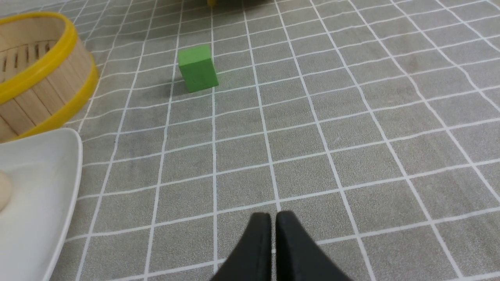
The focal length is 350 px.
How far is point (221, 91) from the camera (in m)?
0.37
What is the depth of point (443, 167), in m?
0.26
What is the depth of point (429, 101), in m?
0.31
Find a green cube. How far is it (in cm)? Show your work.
Position in the image: (197, 68)
Opposite edges: (192, 47), (202, 89)
Apparent size = √((202 − 192)² + (89 − 47)²) = 43 px
Actual size ≈ 4.4 cm
Depth = focal length × actual size ÷ apparent size = 350 × 4.4 ÷ 43 = 35.8 cm
